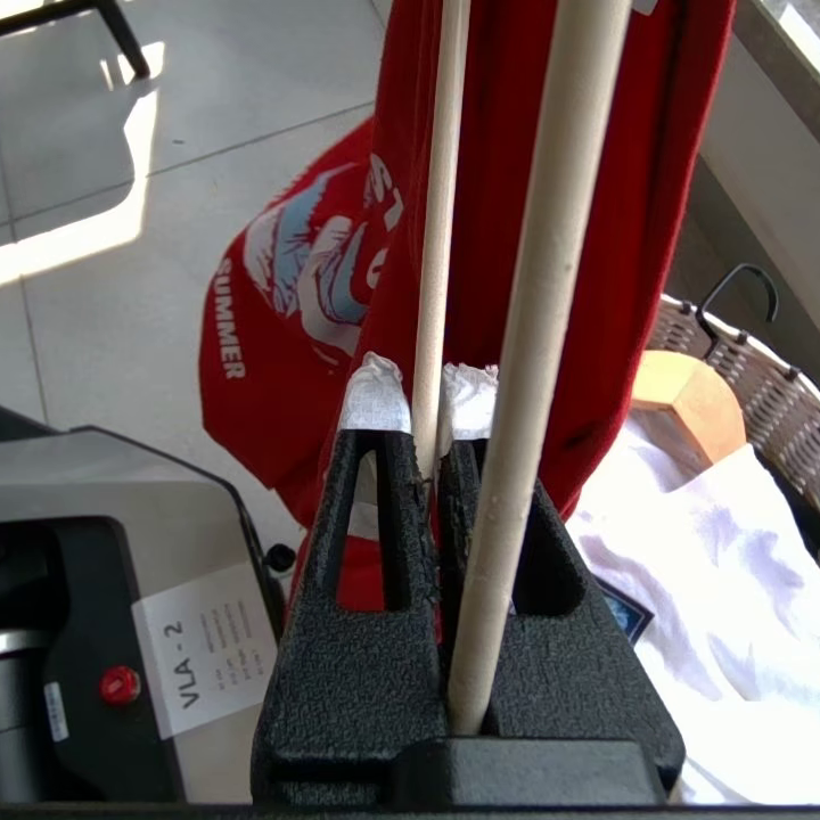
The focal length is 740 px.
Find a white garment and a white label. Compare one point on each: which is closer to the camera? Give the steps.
White garment: pixel (796, 675), depth ~ 40.5 cm
White label: pixel (204, 633), depth ~ 55.2 cm
Comparison: 40.5 < 55.2
Closer: white garment
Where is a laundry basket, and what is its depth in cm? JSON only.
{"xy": [802, 436], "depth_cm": 50.5}
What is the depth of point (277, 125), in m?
1.09
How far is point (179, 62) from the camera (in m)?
1.16
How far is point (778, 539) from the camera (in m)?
0.44
